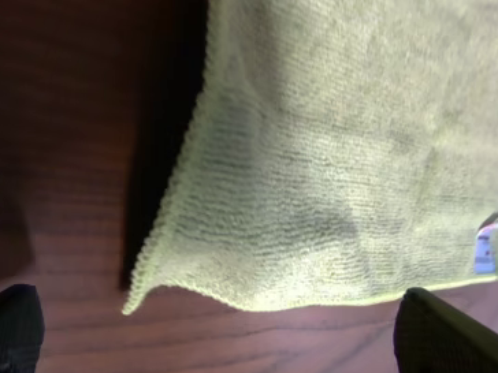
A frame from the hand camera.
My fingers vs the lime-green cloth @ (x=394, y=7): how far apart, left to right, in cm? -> right by 6.7
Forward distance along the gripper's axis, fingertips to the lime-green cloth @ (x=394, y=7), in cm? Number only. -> 10.0
